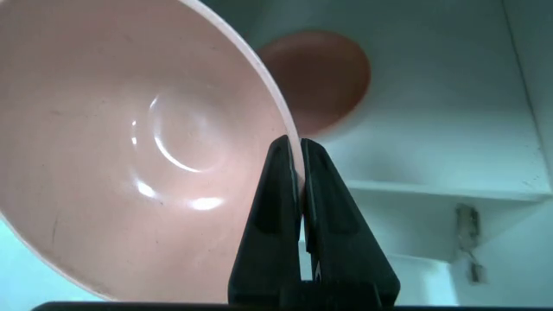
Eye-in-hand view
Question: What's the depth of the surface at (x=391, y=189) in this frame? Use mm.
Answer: 269 millimeters

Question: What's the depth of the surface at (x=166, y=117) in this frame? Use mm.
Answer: 162 millimeters

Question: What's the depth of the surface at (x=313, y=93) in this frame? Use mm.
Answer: 350 millimeters

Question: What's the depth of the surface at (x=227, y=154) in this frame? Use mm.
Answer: 158 millimeters

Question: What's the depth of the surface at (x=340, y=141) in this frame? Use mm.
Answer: 308 millimeters

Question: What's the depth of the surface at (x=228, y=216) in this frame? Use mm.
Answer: 155 millimeters

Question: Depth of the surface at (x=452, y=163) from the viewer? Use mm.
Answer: 264 millimeters

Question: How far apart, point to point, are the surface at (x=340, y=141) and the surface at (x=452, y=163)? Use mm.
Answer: 107 millimeters

